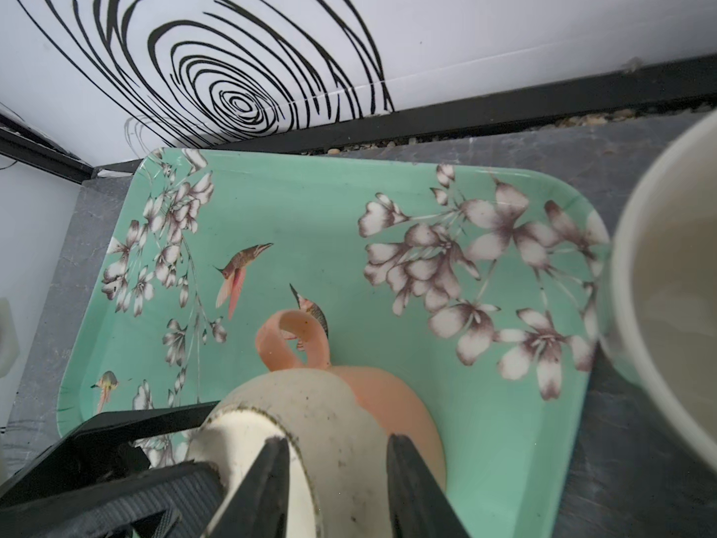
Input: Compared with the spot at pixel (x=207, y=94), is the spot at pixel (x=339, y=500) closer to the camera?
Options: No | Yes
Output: Yes
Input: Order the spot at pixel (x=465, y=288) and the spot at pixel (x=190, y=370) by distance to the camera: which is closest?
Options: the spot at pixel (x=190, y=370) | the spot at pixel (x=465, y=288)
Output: the spot at pixel (x=465, y=288)
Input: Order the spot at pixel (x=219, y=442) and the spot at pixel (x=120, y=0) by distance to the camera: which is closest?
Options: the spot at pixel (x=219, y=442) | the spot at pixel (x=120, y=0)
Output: the spot at pixel (x=219, y=442)
